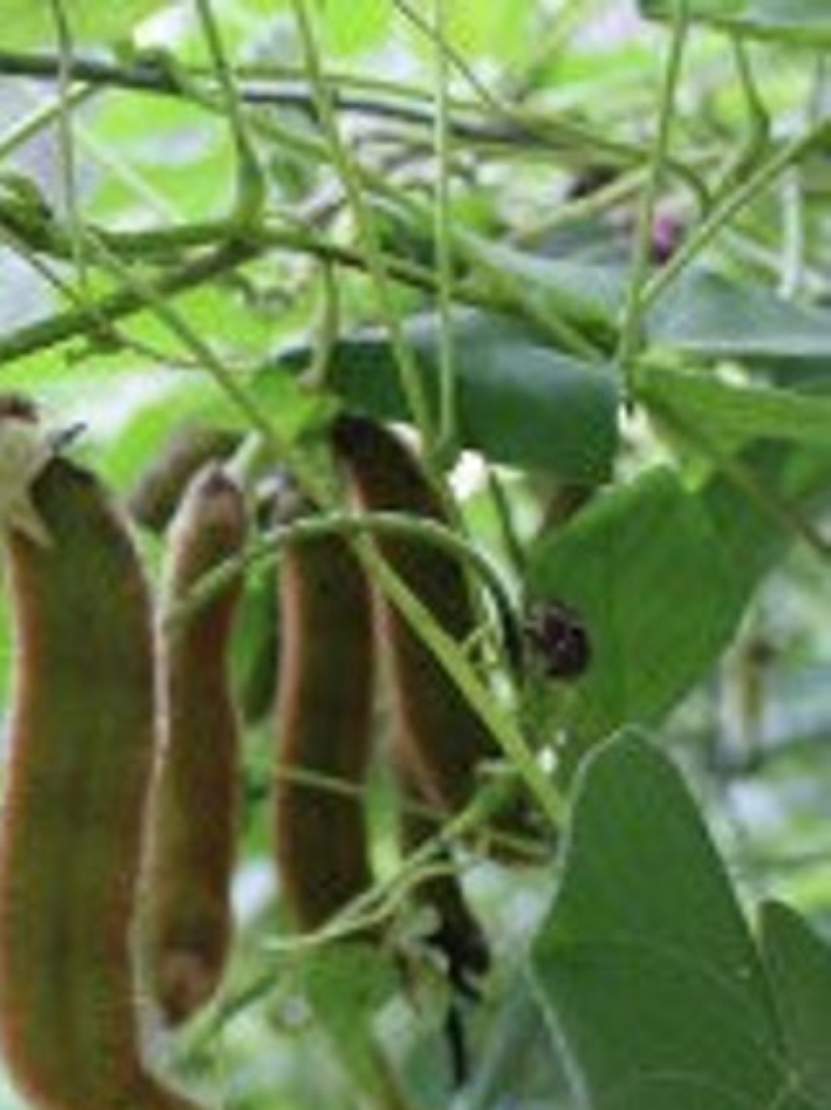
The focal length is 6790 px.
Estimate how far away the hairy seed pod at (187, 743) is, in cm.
76.8
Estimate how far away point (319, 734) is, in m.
0.80
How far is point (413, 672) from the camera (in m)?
0.80
